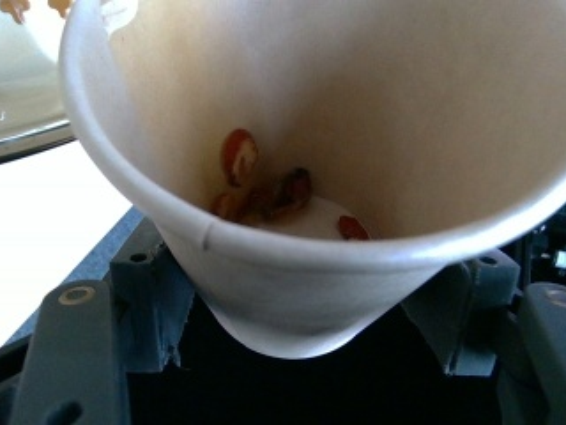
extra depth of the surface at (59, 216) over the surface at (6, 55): 13.4 cm
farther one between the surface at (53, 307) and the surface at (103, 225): The surface at (103, 225)
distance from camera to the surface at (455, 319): 7.9 cm
